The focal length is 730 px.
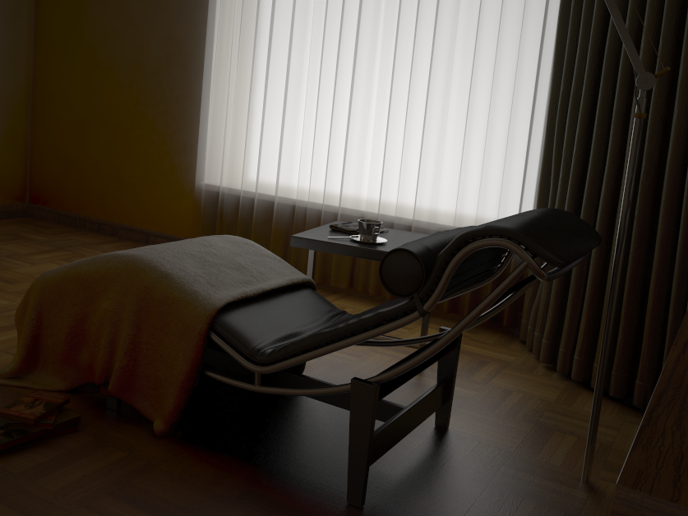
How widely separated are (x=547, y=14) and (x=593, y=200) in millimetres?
967

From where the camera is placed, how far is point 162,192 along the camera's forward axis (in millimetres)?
4747

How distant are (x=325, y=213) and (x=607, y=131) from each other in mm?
1642

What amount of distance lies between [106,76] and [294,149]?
5.44 feet

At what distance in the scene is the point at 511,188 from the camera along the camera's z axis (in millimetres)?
3526

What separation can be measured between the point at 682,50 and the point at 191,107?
2.96 metres

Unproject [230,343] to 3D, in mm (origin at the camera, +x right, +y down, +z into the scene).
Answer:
(-333, 248, 2153)

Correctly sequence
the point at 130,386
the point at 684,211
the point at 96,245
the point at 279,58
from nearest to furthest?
the point at 130,386
the point at 684,211
the point at 279,58
the point at 96,245

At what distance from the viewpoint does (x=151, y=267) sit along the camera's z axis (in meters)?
2.26

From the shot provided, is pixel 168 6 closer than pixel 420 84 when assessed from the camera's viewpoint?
No

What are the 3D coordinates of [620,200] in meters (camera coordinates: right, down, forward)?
(1.06, -0.22, 2.80)

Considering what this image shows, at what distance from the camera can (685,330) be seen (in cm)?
56

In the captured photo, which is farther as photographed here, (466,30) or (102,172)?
(102,172)

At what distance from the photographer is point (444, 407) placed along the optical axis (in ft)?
8.14

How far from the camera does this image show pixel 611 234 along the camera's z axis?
9.48ft

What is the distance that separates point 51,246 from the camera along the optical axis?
453 centimetres

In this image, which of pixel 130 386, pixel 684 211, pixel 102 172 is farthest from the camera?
pixel 102 172

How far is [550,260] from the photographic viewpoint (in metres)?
1.67

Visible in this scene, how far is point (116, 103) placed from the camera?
15.9 ft

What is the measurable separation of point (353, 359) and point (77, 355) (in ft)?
3.68

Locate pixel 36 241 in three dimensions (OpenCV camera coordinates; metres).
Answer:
(-1.97, -0.11, 4.64)

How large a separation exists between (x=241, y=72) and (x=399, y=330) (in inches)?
71.2

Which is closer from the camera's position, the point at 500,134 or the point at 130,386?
the point at 130,386
